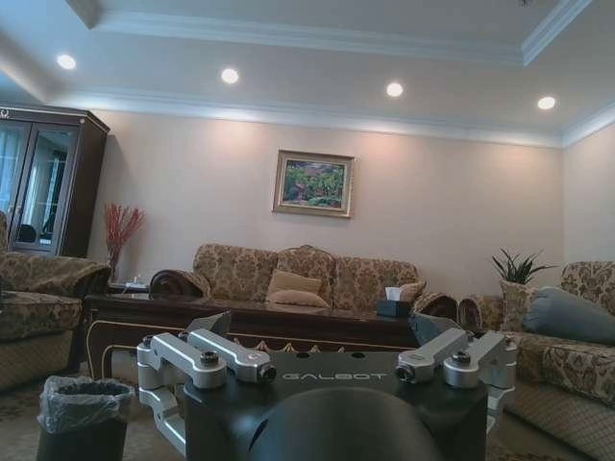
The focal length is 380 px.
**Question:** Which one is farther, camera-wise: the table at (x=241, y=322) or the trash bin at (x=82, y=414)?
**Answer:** The table.

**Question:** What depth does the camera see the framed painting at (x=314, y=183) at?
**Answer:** Around 386.1 centimetres.

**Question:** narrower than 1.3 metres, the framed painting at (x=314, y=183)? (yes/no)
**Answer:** Yes.

